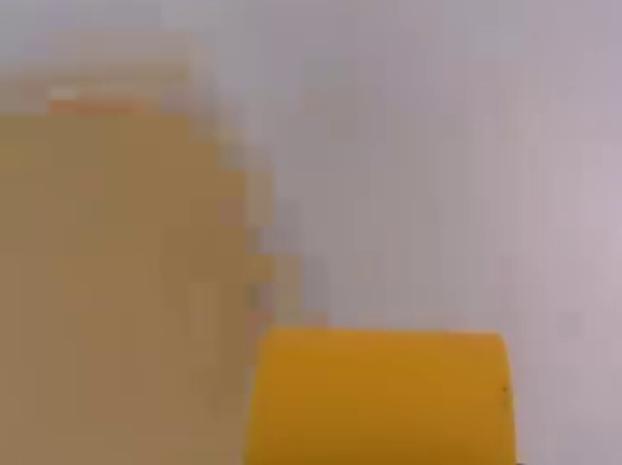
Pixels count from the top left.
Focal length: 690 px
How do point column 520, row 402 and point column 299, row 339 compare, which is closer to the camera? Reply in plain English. Point column 299, row 339, I think.
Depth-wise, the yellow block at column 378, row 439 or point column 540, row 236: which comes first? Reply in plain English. The yellow block at column 378, row 439 is closer.
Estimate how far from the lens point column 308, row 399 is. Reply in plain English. Around 8.6 cm.
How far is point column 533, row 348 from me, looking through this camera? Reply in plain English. About 16.9 cm.
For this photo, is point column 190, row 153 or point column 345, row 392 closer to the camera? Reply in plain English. That would be point column 345, row 392.
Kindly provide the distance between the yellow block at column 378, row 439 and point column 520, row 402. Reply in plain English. The distance is about 10.1 cm.
